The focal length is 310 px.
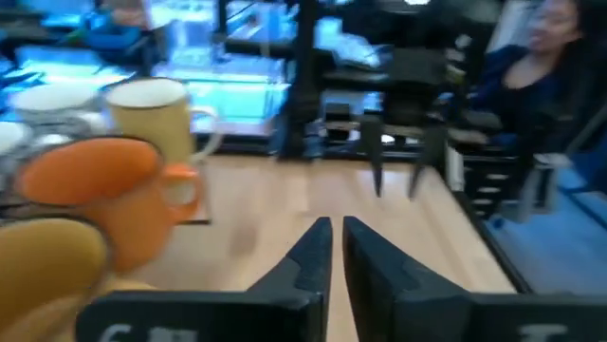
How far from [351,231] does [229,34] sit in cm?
126.6

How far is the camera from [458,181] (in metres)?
0.727

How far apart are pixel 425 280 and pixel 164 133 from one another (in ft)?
1.172

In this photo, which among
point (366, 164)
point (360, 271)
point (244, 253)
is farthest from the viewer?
point (366, 164)

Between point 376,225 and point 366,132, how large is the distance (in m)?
0.310

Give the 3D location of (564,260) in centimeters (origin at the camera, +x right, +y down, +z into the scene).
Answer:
(146.4, 49.0, 171.9)

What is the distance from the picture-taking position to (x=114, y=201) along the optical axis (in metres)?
0.256

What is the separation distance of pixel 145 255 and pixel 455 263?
0.491 m

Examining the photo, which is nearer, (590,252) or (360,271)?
(360,271)

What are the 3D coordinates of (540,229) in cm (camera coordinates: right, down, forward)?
(148.3, 35.0, 192.5)

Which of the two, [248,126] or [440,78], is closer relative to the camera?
[440,78]

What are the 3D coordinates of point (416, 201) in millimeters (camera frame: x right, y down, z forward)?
(243, 61, 674)

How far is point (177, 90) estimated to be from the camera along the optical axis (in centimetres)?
36.9

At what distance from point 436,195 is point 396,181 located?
0.306 feet

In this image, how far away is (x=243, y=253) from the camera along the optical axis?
518 mm

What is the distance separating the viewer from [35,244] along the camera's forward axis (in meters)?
0.224

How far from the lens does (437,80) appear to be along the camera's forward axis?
0.980 ft

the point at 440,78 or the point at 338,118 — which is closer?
the point at 440,78

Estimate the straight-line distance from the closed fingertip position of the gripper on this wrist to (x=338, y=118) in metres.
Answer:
0.259

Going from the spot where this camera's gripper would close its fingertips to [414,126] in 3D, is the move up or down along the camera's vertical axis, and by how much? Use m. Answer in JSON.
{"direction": "up", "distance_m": 0.072}

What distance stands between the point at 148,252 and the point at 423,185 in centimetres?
60.9

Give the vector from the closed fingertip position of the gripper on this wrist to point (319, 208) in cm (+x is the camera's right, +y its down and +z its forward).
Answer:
(1.6, 5.1, 51.8)

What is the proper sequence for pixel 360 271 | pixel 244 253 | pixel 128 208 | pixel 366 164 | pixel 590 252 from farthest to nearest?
pixel 590 252 → pixel 366 164 → pixel 244 253 → pixel 128 208 → pixel 360 271

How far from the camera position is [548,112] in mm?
807

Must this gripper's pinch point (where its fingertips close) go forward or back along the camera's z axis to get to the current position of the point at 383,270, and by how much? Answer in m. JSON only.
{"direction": "back", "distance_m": 0.043}

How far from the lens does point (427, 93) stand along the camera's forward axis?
32.1cm

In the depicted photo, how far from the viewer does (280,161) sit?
76.2 cm
